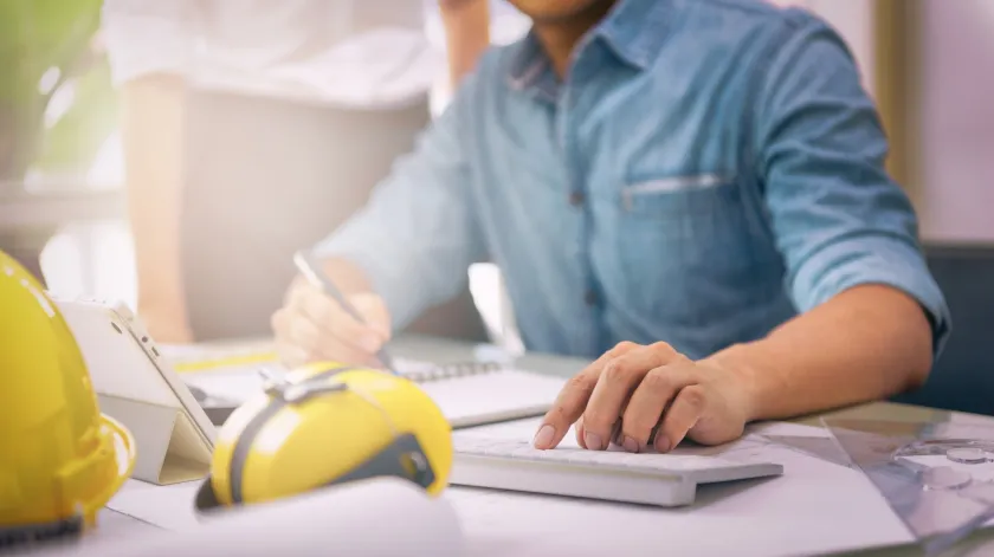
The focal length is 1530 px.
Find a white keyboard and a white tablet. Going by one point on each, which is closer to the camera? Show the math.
White keyboard: at (594, 472), depth ≈ 98.0 cm
White tablet: at (142, 392), depth ≈ 108.2 cm
Depths: 98.0 < 108.2
Closer to the camera: white keyboard
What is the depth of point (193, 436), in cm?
108.0
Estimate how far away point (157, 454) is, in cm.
108.0
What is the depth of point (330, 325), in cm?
151.5
